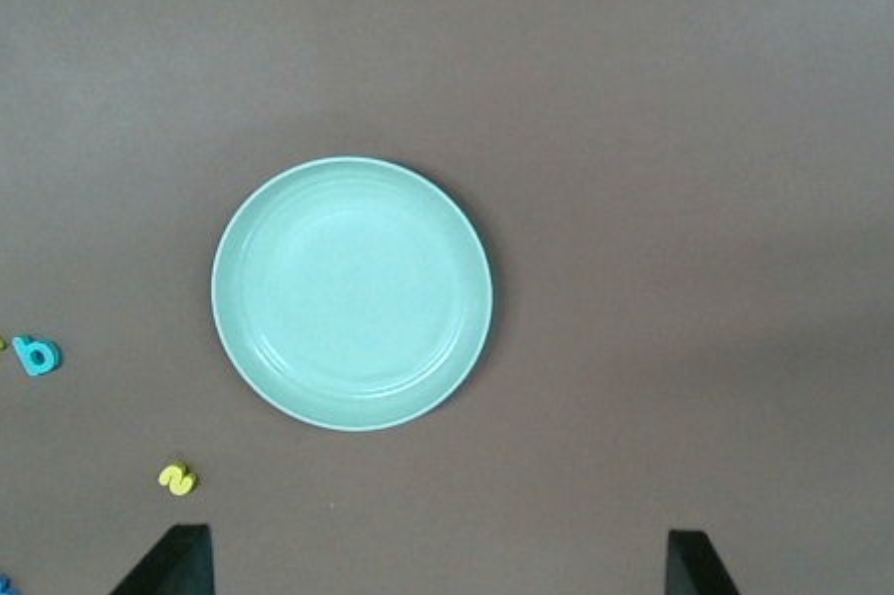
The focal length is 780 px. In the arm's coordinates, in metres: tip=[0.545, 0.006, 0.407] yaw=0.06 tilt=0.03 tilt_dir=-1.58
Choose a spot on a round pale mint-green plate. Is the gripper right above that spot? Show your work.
Round pale mint-green plate: pixel (354, 284)
Going straight down, the gripper lands at: (478, 269)
Gap right in the image ≈ -0.092 m
Gap up in the image ≈ -0.012 m
Image right, in the arm's axes = (cos(yaw), sin(yaw)) = (cos(0.06), sin(0.06)) = (0.998, 0.060)
Image up, in the arm's axes = (-sin(yaw), cos(yaw)) = (-0.060, 0.998)
Move = gap right × image right + gap up × image up = -0.092 × (0.998, 0.060) + (-0.012) × (-0.060, 0.998) = (-0.091, -0.017) m
Goal = tip + move = (0.545, 0.006) + (-0.091, -0.017) = (0.454, -0.011) m
Distance to move = √((-0.091)² + (-0.017)²) = 0.093 m
Lined up (within 0.02 m)? 0.093 ≥ 0.02, so no
